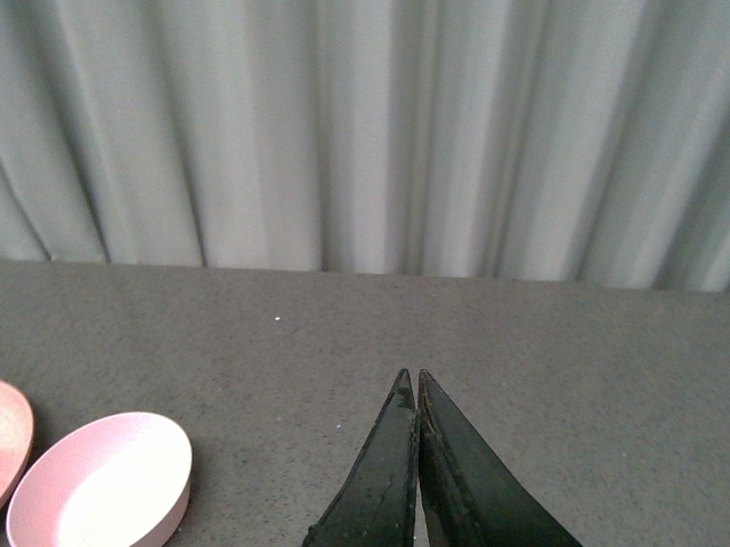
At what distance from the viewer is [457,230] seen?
0.644m

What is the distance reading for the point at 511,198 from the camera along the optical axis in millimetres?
641

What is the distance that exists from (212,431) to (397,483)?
408 mm

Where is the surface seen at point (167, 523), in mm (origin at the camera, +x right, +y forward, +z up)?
(-140, 317, -172)

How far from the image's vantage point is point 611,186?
0.623 m

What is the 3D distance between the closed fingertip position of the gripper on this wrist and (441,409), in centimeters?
1.7

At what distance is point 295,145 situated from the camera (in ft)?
1.868

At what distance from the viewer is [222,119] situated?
1.811 ft

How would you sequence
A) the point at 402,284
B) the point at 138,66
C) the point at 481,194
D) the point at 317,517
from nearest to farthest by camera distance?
1. the point at 317,517
2. the point at 138,66
3. the point at 481,194
4. the point at 402,284

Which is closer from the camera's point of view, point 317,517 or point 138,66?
point 317,517

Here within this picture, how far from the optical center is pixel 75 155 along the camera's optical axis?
1.982 feet

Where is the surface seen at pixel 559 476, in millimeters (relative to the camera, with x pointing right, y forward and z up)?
(169, 392, -172)

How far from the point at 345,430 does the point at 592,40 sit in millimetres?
502

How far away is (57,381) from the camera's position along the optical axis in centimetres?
48.3

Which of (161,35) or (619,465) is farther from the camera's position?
(161,35)

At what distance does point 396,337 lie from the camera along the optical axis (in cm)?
54.8

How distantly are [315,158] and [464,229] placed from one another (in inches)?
8.95

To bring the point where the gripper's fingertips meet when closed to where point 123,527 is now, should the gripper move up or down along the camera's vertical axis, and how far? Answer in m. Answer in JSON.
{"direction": "down", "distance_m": 0.168}

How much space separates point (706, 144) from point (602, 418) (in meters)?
0.368

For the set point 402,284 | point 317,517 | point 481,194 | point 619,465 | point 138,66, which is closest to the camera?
point 317,517

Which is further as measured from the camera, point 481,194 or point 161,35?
point 481,194

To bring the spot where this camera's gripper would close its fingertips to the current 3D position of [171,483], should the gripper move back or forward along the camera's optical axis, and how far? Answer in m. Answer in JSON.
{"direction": "forward", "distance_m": 0.266}

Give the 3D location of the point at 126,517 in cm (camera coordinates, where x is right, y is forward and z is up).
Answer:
(-18.7, 35.1, -18.7)

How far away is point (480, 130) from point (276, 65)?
0.255m

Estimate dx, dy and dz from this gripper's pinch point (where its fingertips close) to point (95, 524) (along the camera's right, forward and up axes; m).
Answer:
(-0.217, 0.248, -0.168)

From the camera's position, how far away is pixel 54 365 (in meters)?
0.502

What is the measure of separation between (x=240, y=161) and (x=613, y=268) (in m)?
0.555
